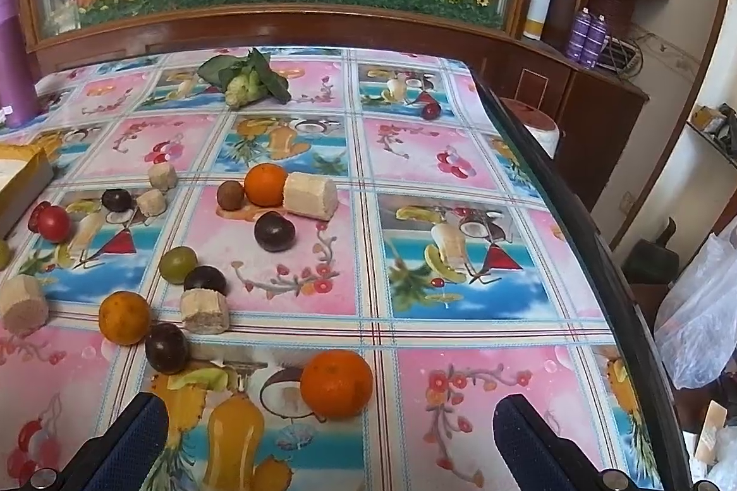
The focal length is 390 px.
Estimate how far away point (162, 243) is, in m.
0.265
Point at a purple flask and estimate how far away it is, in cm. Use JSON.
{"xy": [578, 33], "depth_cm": 93.6}
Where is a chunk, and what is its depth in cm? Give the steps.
Pixel: (311, 196)
Opposite edges: (284, 191), (337, 200)
Size in the image = √((337 − 284)² + (200 − 191)²) = 54 px
Physical size ≈ 4.1 cm
Distance from the camera = focal length × physical size / size in the image = 390 × 4.1 / 54 = 29.6 cm
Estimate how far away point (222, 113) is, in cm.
40.8
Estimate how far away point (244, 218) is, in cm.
28.8
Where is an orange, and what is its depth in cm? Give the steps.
Pixel: (336, 384)
Opposite edges: (300, 384), (373, 384)
Size in the image = 373 − 300 = 73 px
Physical size ≈ 3.5 cm
Distance from the camera = focal length × physical size / size in the image = 390 × 3.5 / 73 = 18.7 cm
